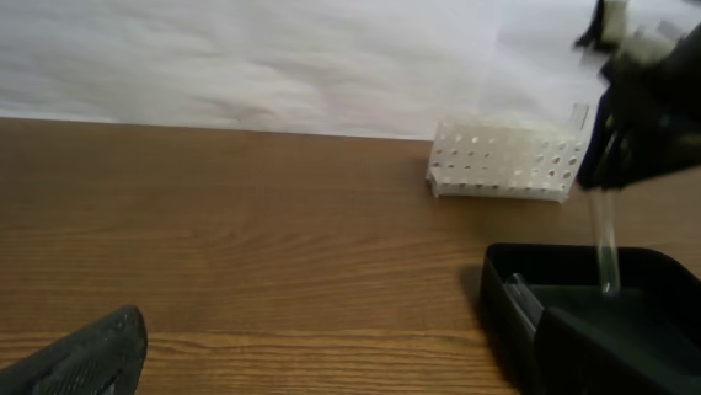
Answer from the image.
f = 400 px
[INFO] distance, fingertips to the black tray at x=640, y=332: 36.1 centimetres
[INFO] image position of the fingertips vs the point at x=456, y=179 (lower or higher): lower
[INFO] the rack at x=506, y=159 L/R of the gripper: right
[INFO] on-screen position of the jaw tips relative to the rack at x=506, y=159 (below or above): below
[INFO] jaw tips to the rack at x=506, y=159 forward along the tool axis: 38.4 centimetres
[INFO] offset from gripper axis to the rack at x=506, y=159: right 19.5 centimetres, down 11.4 centimetres
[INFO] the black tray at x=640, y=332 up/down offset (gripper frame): down 18.6 centimetres
